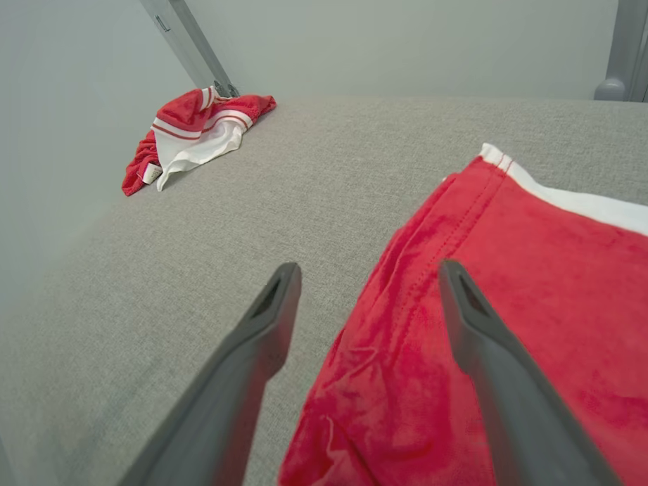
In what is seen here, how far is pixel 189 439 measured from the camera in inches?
2.37

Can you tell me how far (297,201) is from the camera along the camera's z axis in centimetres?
30.2

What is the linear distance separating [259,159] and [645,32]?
20.56 inches

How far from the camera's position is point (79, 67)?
0.781 meters

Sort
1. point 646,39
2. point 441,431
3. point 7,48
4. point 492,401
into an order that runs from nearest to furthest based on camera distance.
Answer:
point 492,401, point 441,431, point 646,39, point 7,48

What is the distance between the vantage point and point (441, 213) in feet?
0.484

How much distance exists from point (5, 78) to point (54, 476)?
0.793 metres

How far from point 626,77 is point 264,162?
522mm

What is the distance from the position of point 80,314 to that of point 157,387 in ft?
0.495

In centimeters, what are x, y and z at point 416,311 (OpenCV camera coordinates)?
(3.5, 2.6, 12.7)

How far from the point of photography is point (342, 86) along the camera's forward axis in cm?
80.2

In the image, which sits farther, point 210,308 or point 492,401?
point 210,308

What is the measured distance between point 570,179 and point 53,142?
950 millimetres

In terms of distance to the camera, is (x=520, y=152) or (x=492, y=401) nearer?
(x=492, y=401)

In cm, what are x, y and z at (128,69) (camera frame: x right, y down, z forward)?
(-45.6, -40.7, 84.5)

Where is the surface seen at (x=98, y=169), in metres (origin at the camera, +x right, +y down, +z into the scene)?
(-0.525, -0.171, 0.853)

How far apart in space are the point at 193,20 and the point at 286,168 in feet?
2.792

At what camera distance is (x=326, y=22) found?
0.704m

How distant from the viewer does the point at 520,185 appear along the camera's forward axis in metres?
0.156

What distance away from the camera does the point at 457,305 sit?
8.5 cm

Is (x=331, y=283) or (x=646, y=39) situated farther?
(x=646, y=39)

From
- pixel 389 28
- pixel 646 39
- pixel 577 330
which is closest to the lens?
pixel 577 330

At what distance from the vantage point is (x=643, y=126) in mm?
222
